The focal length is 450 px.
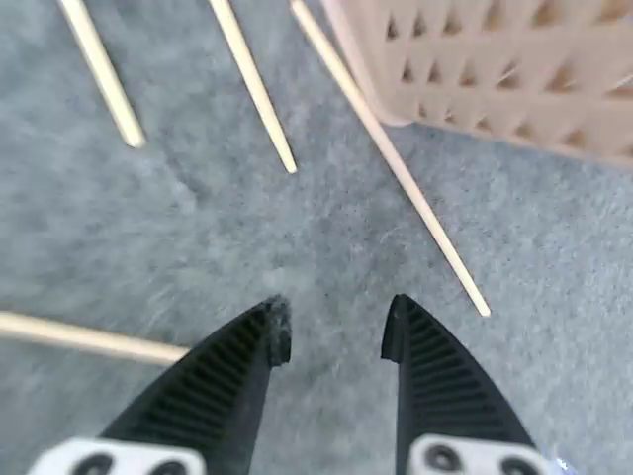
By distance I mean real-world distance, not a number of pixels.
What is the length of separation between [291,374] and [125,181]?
0.116 meters

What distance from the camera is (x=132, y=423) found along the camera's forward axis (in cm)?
8.2

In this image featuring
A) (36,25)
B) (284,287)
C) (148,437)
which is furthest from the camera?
(284,287)

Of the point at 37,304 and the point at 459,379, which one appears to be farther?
the point at 37,304

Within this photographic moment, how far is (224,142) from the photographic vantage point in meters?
0.168

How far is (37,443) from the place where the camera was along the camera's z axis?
6.83 inches

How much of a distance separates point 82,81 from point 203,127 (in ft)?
0.131

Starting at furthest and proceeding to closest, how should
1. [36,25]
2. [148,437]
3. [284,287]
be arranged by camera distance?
[284,287] > [36,25] > [148,437]

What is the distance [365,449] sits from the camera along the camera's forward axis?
0.254 meters

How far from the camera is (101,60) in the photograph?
0.145 m

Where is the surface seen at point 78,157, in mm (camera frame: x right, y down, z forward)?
(-77, -26, 150)

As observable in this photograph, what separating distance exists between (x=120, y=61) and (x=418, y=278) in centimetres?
16.8

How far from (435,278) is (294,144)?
11.3 cm

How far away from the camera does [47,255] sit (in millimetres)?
155

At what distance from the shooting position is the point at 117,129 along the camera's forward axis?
0.152 meters

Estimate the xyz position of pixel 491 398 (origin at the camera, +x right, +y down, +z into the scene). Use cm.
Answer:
(3.7, 3.3, 9.2)

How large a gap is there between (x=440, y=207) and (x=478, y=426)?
15.4 centimetres

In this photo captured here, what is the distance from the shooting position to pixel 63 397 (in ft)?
0.569

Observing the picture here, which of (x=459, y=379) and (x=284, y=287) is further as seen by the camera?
(x=284, y=287)

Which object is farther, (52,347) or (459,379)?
(52,347)

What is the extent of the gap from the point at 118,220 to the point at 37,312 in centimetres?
4.3

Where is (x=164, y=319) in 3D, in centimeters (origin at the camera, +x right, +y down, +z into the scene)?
(-5.9, 3.3, 18.0)

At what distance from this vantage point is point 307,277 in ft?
0.660
